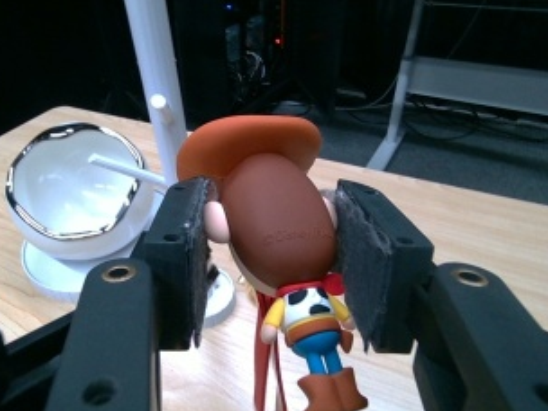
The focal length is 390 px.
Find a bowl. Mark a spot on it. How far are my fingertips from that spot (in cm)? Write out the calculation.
Where the fingertips would meet: pixel (270, 220), depth ≈ 11.2 cm
Bowl: pixel (78, 204), depth ≈ 41.7 cm
Forward = object depth − fingertip depth = 41.7 − 11.2 = 30.5 cm
Right of the fingertips ≈ -18.0 cm
Down from the fingertips ≈ 0.1 cm
Distance = √(forward² + right² + down²) = √(30.5² + (-18.0)² + 0.1²) = 35.4 cm
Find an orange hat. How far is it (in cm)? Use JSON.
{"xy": [235, 137], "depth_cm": 11.4}
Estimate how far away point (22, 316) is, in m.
0.359
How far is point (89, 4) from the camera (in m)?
1.325
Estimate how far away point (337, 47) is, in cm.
156.1
